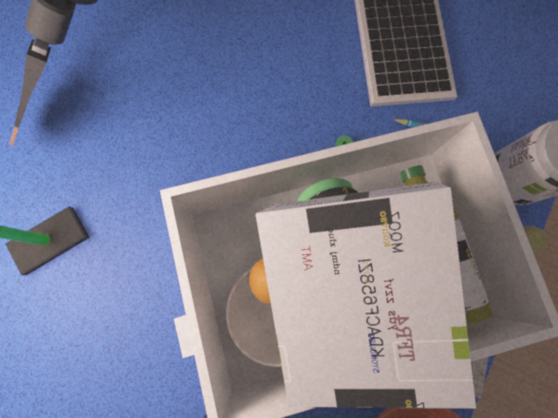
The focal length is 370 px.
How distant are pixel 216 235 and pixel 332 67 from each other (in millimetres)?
316

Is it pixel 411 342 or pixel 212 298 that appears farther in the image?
pixel 212 298

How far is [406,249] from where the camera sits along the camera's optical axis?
30.8 centimetres

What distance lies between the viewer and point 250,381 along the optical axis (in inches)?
19.07

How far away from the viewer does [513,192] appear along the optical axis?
503mm

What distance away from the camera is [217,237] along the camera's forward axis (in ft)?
1.71

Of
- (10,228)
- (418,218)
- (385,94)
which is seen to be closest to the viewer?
(418,218)

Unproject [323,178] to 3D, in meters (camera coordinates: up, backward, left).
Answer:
(0.043, -0.516, -0.063)

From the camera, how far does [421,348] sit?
31.7cm

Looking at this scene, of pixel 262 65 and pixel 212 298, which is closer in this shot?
pixel 212 298

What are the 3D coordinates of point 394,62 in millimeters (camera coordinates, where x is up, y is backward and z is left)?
(223, -563, -176)

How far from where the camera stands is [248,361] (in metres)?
0.49

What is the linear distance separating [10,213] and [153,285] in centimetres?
23.2

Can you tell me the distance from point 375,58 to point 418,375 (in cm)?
44.6

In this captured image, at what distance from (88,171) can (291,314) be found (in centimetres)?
38.3

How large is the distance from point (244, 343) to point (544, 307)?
1.119 ft

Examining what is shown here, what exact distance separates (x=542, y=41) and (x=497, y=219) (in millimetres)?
362

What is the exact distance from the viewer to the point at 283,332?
34.6 cm

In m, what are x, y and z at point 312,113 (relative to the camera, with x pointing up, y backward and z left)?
(0.145, -0.563, -0.051)

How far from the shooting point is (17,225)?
1.714 ft

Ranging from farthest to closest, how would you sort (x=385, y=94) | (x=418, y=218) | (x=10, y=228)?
(x=385, y=94) → (x=10, y=228) → (x=418, y=218)

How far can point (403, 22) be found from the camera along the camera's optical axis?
0.58 m
